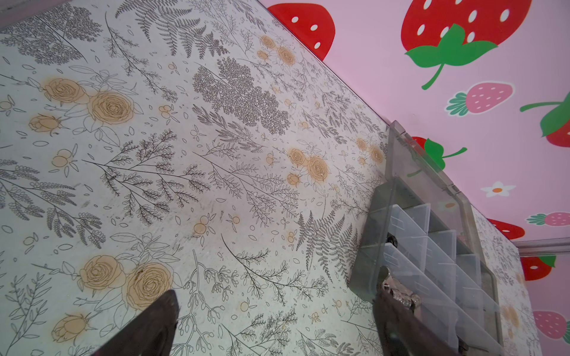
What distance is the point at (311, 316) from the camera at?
25.2 centimetres.
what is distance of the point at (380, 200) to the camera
About 34.4 centimetres.
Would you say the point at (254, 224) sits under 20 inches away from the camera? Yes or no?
Yes.
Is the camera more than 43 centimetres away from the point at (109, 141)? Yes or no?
No.
